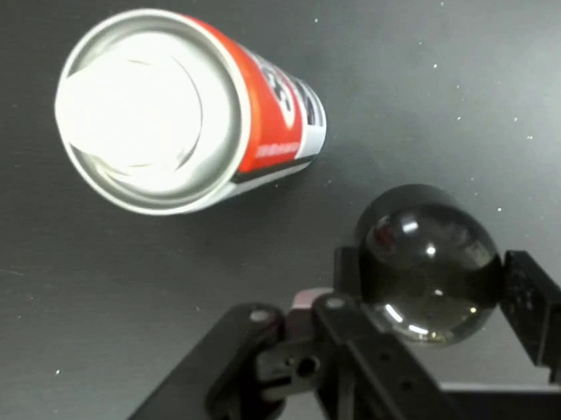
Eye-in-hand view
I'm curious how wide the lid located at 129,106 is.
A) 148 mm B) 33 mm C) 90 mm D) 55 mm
B) 33 mm
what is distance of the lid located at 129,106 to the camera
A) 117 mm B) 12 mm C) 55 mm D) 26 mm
A) 117 mm
